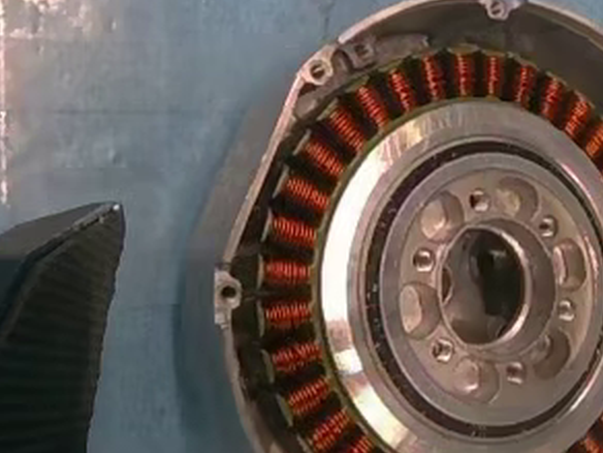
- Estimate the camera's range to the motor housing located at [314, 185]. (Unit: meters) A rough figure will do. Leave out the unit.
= 0.13
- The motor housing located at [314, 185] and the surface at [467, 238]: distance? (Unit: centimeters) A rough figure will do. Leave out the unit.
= 3
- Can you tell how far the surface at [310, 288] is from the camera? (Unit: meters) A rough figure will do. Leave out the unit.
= 0.13
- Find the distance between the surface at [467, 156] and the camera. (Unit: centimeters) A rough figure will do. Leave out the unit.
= 14
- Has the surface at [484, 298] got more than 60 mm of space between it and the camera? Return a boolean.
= true
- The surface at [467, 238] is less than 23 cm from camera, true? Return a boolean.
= true
